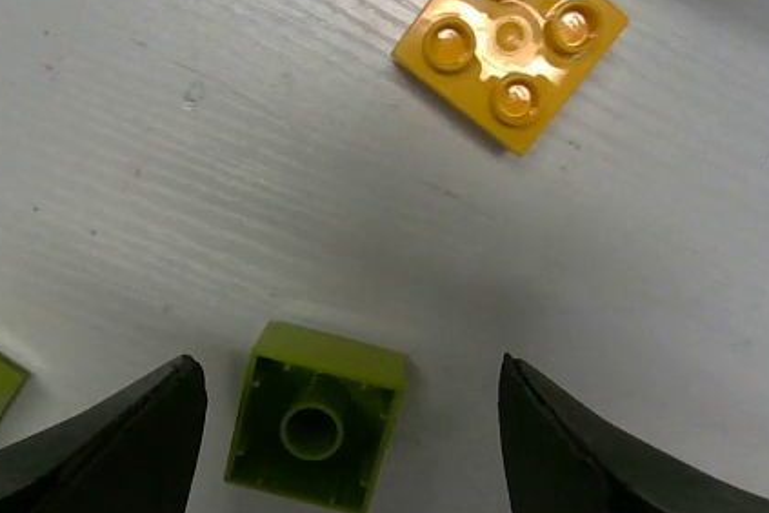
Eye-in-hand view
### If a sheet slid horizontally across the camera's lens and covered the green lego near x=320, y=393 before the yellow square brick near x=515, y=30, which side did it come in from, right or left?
Left.

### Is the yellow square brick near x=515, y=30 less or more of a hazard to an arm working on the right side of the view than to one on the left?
More.

